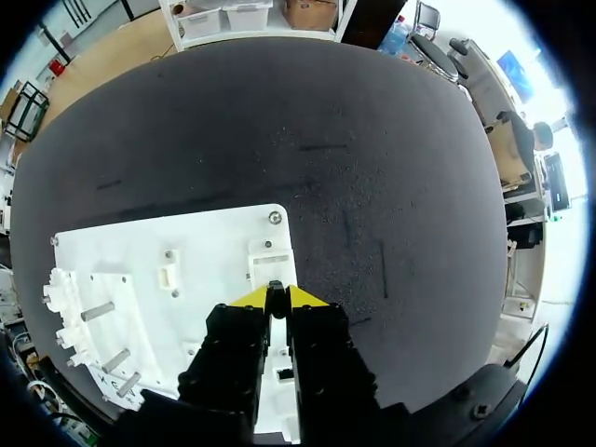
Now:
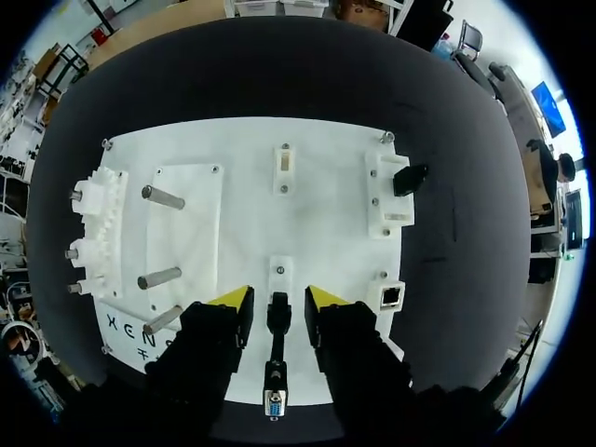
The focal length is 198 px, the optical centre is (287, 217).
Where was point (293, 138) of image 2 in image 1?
[179, 239]
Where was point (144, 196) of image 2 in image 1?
[84, 317]
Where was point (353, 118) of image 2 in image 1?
[239, 193]
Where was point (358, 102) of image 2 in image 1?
[248, 167]
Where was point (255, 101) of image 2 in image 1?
[145, 193]
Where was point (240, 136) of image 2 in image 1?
[136, 241]
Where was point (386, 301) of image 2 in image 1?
[283, 377]
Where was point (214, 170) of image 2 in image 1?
[124, 281]
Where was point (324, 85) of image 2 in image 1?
[209, 153]
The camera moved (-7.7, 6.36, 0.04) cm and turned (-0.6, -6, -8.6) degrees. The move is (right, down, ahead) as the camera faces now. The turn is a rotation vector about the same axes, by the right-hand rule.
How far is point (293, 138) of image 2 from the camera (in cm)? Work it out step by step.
In image 1: (179, 239)
Lens distortion: too large to triangulate
Depth by eye: about 14.2 cm
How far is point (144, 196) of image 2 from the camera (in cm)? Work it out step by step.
In image 1: (84, 317)
Lens distortion: too large to triangulate
Depth by eye: about 8.7 cm
